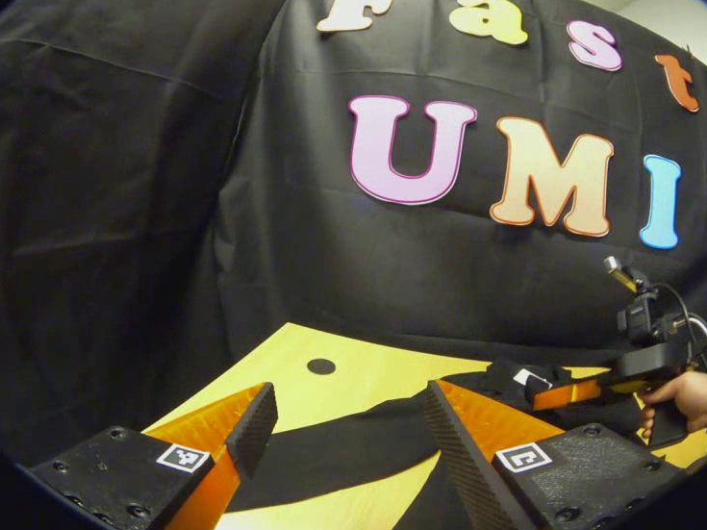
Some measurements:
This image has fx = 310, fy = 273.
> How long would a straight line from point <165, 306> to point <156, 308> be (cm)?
3.4 centimeters
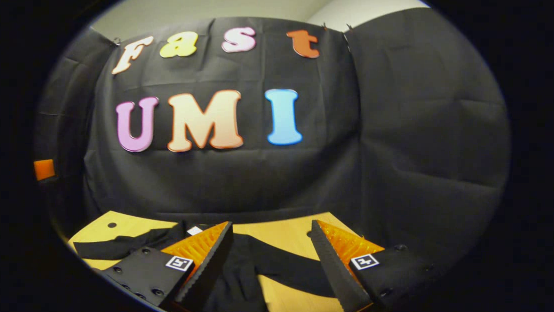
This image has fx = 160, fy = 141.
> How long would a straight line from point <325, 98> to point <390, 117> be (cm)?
37.9 centimeters
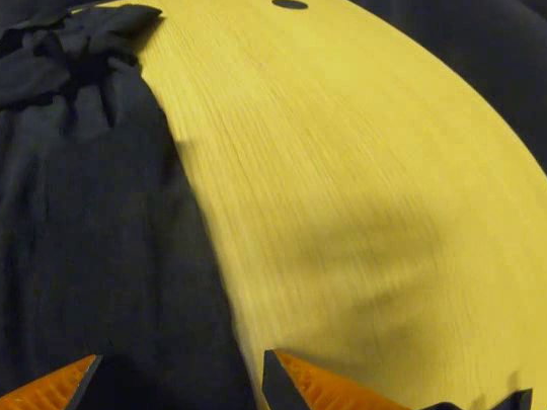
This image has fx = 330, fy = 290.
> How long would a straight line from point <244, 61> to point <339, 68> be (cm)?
9.7 centimeters
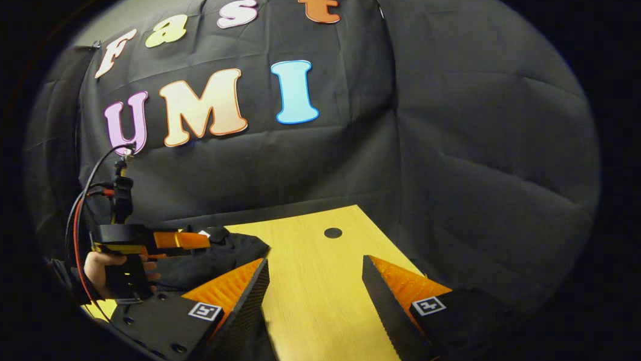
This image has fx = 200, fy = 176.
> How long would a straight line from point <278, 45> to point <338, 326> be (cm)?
104.1 centimeters
